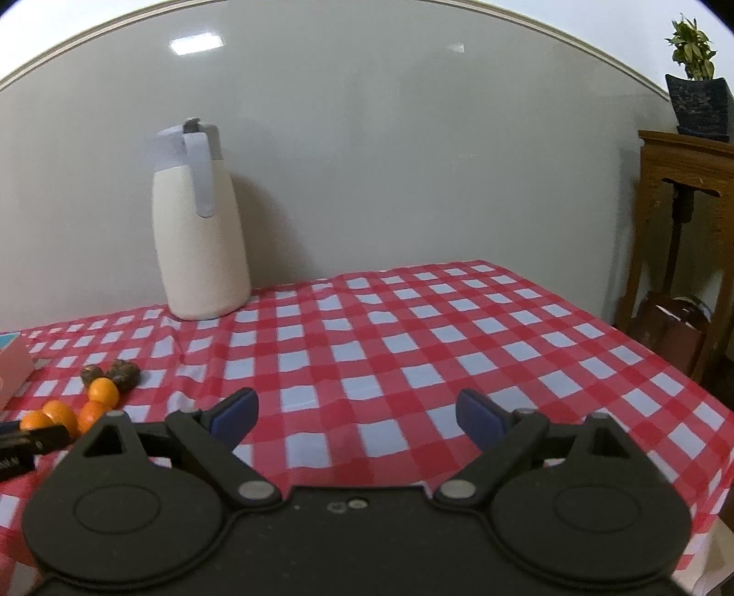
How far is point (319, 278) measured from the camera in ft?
1.942

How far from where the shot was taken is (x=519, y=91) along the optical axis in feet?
1.756

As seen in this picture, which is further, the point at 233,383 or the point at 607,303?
the point at 607,303

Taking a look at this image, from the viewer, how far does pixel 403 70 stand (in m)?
0.483

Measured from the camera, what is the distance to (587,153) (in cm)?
62.3

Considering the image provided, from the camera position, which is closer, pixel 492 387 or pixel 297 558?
pixel 297 558

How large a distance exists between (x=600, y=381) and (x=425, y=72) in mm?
553

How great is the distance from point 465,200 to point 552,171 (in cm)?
24.5

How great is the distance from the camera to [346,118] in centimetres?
49.9

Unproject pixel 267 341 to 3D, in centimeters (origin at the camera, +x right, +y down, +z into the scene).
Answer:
(-10.1, 3.4, 37.1)

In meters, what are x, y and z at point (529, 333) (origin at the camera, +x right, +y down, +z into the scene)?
(0.190, 0.025, 0.347)

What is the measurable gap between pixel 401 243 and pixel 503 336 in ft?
1.007

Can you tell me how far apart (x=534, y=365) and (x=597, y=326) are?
13.6 cm

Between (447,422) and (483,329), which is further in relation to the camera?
(483,329)

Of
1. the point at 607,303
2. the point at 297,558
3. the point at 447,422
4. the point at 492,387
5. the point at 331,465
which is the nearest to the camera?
the point at 297,558

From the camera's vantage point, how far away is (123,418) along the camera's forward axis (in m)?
0.077

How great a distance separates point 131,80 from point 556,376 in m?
0.730

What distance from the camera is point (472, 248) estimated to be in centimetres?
63.9

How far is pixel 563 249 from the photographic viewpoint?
700mm

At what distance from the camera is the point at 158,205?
1.227 feet

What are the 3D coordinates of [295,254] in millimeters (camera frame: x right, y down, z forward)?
(-107, -96, 567)

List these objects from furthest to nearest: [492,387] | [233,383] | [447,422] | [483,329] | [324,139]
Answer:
1. [324,139]
2. [483,329]
3. [233,383]
4. [492,387]
5. [447,422]

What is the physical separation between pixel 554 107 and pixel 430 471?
766 millimetres
